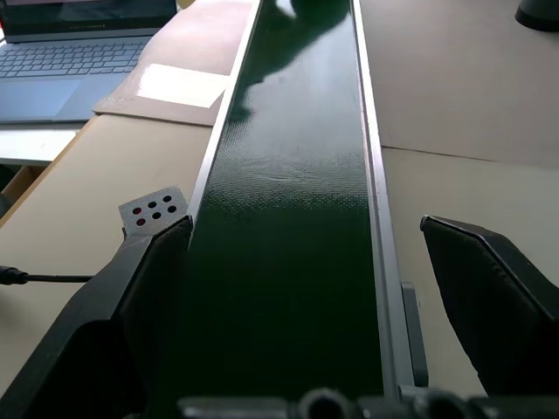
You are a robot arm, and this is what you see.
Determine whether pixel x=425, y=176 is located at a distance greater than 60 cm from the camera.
No.
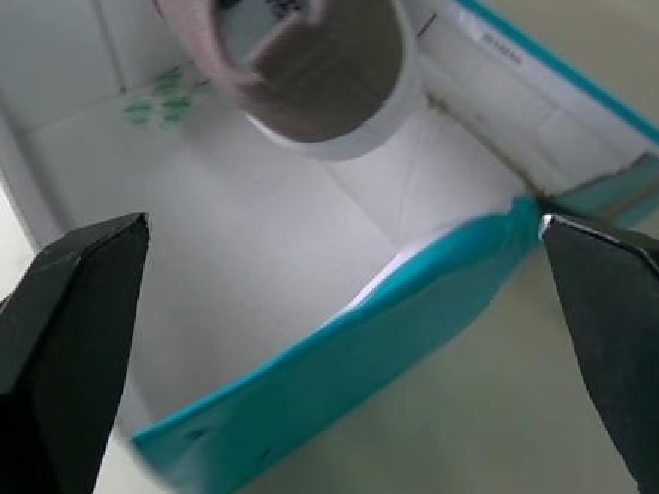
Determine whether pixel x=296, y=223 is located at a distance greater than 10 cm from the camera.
Yes.
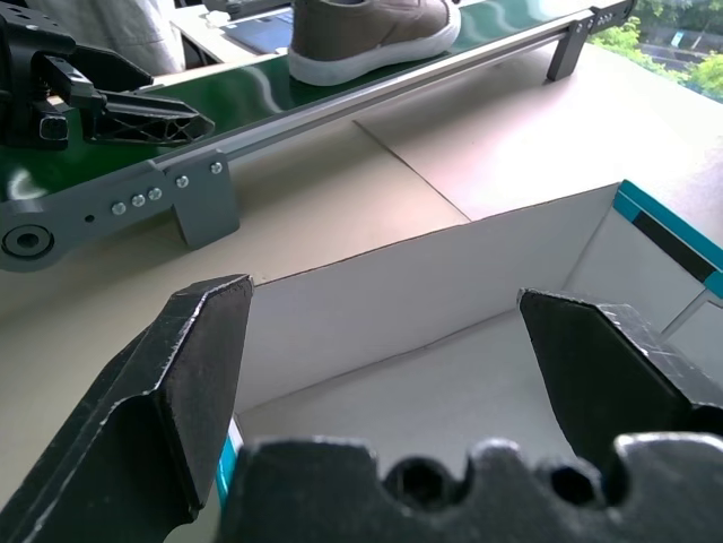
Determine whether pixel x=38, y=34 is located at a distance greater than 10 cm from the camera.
Yes.
